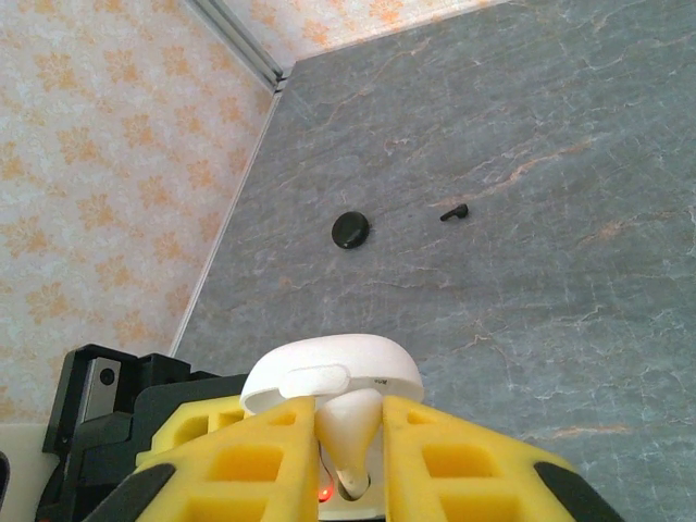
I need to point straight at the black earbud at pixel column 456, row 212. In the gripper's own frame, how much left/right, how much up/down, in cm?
Shift 11.3 centimeters right and 8.7 centimeters down.
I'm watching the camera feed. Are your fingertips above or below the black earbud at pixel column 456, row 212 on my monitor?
The fingertips appear below the black earbud at pixel column 456, row 212 in the photo.
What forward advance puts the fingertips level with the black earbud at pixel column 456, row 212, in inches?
Around 14.6 inches to go.
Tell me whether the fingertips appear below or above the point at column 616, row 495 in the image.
The fingertips appear above the point at column 616, row 495 in the image.
